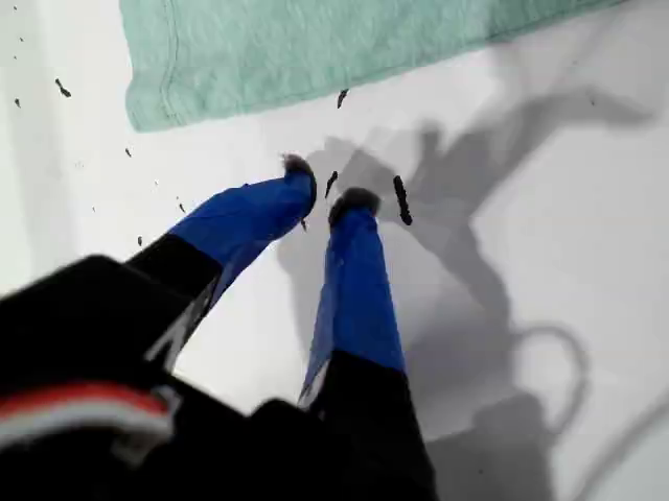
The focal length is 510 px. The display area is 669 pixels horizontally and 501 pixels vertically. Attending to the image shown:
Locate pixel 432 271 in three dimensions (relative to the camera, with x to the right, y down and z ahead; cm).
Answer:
(3.4, 0.7, 17.2)

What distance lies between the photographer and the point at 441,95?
152 mm

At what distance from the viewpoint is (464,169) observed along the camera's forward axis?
6.11 inches

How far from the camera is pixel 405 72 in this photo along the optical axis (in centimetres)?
15.5

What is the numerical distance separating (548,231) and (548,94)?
3.8 centimetres

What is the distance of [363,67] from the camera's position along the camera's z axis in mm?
160

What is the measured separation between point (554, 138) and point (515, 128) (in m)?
0.011

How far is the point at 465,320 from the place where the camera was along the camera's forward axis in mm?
170

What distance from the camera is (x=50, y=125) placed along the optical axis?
252 millimetres

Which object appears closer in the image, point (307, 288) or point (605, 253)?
point (605, 253)

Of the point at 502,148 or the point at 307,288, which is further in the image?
the point at 307,288

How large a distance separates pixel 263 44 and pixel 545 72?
9.1cm

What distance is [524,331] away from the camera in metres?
0.163

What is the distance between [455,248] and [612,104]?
2.31 inches

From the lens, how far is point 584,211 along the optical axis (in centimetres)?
14.3

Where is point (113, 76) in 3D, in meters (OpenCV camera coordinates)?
(-0.092, -0.074, 0.219)

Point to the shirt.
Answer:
(314, 52)
